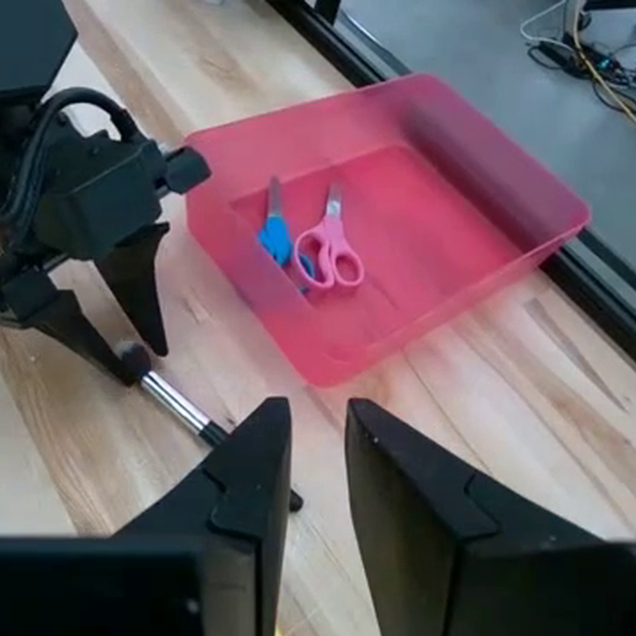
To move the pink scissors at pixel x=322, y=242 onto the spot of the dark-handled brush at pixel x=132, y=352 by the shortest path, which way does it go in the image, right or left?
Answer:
left
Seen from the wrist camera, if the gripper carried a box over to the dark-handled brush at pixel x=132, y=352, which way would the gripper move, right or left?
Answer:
left
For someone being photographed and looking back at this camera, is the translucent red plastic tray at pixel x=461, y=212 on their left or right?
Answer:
left
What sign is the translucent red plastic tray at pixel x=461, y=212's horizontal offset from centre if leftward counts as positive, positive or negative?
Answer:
negative
